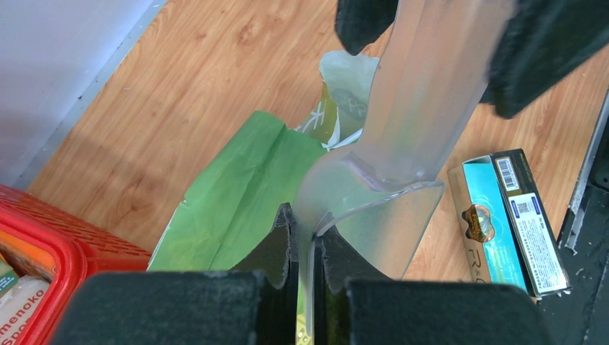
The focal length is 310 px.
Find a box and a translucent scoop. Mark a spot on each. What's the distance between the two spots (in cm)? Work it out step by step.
Box: pixel (508, 237), depth ~ 38.4 cm
Translucent scoop: pixel (370, 188), depth ~ 10.6 cm
Gap in the image plane ~ 23.9 cm
Depth gap = 38.4 - 10.6 = 27.8 cm
Distance = sqrt(gap in the image plane**2 + depth gap**2) = sqrt(23.9**2 + 27.8**2) = 36.7 cm
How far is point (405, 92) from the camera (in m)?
0.095
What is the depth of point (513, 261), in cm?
37.7
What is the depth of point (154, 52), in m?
0.496
